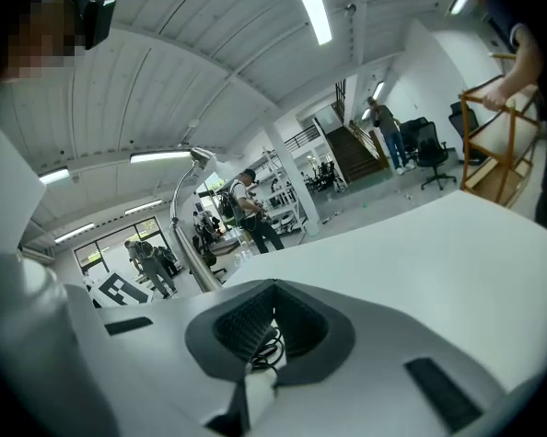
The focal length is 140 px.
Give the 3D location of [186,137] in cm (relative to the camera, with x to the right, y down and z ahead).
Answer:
(-179.9, -166.1, 234.5)

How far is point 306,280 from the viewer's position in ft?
0.986

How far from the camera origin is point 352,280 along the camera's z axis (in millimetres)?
229

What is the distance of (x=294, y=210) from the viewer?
288.1cm

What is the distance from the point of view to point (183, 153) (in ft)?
7.387

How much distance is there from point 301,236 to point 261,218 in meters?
1.142

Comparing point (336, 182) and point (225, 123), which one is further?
point (336, 182)

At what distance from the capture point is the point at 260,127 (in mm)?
3005

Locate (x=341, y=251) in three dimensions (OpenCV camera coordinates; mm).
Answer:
(172, 85, 330)

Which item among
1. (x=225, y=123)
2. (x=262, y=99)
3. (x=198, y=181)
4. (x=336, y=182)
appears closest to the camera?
(x=262, y=99)

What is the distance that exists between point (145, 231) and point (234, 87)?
570.5 centimetres

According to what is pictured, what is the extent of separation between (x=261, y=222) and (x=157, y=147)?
257.5 cm

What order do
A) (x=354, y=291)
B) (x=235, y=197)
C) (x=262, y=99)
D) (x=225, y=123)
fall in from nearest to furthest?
(x=354, y=291) → (x=235, y=197) → (x=262, y=99) → (x=225, y=123)

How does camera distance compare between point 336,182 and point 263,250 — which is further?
point 336,182

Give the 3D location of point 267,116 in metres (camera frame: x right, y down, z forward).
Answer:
(-0.144, -2.399, 2.816)

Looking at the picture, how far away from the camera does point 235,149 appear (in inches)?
138.96

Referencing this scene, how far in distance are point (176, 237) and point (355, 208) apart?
10.004ft

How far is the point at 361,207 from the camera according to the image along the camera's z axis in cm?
250.5

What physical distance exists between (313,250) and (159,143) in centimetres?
318.8

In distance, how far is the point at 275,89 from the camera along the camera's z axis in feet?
6.964

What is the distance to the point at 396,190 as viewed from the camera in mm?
2211

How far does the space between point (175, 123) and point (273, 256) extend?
109.20 inches
